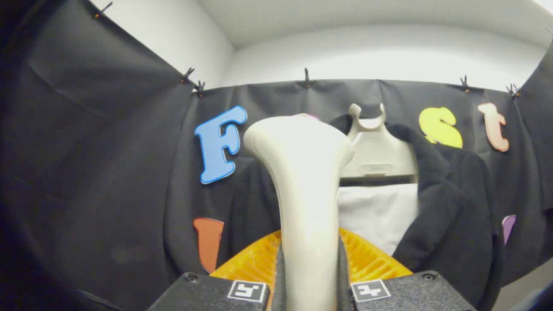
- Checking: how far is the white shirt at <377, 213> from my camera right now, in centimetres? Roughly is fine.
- Estimated at 21 centimetres.
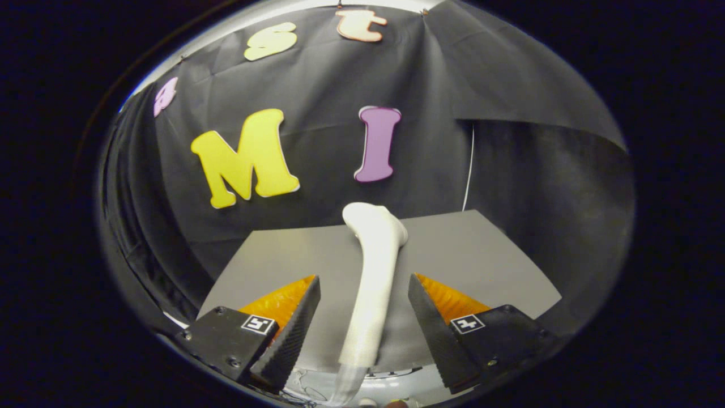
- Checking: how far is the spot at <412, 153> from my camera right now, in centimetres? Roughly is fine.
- Estimated at 62 centimetres.
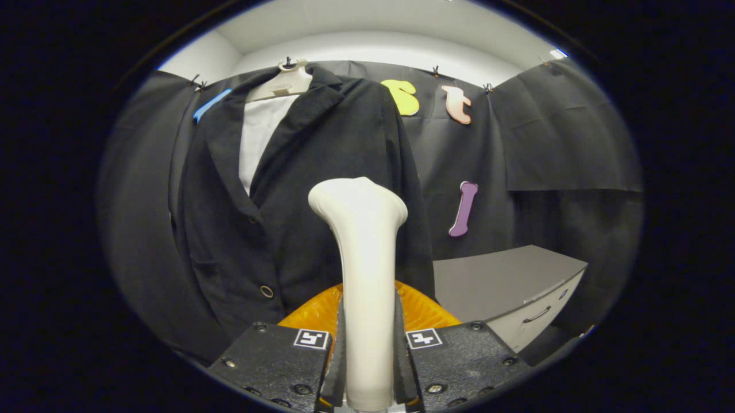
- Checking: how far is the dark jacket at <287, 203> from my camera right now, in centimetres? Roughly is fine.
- Estimated at 22 centimetres.
